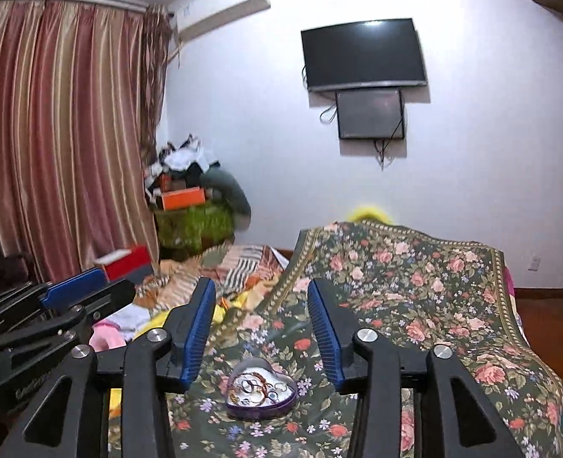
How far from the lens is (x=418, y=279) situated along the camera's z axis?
69.1cm

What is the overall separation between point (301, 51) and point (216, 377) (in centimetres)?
180.0

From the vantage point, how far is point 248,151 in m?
1.834

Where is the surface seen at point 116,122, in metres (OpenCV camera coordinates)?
(-1.221, -0.800, 1.564)

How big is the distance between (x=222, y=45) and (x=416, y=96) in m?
1.490

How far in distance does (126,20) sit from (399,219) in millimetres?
2711

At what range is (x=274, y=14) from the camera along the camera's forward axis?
1.422m

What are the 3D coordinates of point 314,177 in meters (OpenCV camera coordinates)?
(0.220, -0.333, 1.687)

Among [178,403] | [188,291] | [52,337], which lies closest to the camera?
[52,337]

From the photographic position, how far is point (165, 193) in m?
1.633

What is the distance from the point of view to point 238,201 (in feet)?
6.107

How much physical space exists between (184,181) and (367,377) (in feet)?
5.760

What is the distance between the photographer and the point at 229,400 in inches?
11.98

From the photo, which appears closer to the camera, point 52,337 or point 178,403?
point 52,337

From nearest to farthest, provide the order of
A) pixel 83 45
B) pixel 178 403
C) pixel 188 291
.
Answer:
pixel 178 403 < pixel 188 291 < pixel 83 45

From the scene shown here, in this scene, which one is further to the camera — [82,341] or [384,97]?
[384,97]

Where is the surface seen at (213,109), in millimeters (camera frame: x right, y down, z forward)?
(-517, -936, 1857)

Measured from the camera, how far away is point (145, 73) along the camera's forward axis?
171.6 centimetres

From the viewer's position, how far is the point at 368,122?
53.62 inches

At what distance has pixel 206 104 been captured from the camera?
73.71 inches

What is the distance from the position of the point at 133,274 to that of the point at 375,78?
168.8 centimetres

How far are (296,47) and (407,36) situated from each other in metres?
0.747
